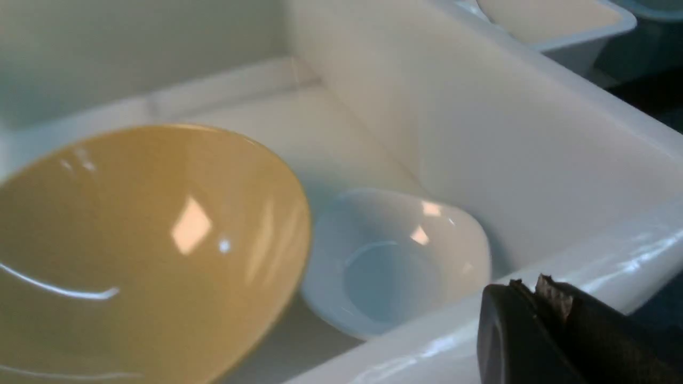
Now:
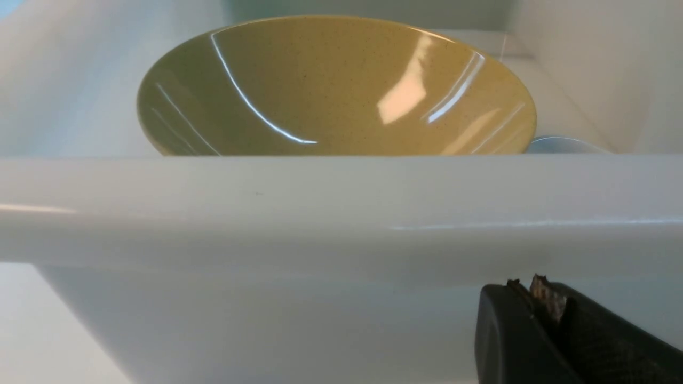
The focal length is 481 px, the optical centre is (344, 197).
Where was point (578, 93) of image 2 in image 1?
[365, 119]
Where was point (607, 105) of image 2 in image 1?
[387, 132]
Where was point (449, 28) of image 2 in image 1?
[240, 71]
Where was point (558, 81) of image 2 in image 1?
[347, 108]
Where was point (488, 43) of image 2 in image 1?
[280, 78]
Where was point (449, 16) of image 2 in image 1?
[235, 61]
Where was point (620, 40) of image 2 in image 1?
[378, 76]
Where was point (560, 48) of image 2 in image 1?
[339, 79]
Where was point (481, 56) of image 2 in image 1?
[251, 146]
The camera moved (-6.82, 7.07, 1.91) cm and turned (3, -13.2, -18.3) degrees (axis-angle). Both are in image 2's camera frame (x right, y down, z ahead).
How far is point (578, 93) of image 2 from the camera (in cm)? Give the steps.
In image 1: (365, 119)
Lens distortion: small
Corrected for the turn = (365, 119) rotated by (-3, 13.2, 18.3) degrees = (497, 170)
Disparity in x = 497 - 578 = -81 px
Pixels from centre = 497 - 344 = 153 px
Depth = (focal length * move right - pixels from centre * move ahead) / disparity = (481 * (-6.82) - 153 * 1.91) / (-81) = (-3280.42 - 292.23) / (-81) = -3572.65 / (-81) = 44.1 cm
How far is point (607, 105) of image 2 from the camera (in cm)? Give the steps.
In image 1: (387, 132)
Lens distortion: small
Corrected for the turn = (387, 132) rotated by (-3, 13.2, 18.3) degrees = (516, 190)
Disparity in x = 516 - 607 = -91 px
Pixels from centre = 516 - 344 = 172 px
Depth = (focal length * move right - pixels from centre * move ahead) / disparity = (481 * (-6.82) - 172 * 1.91) / (-91) = (-3280.42 - 328.52) / (-91) = -3608.94 / (-91) = 39.7 cm
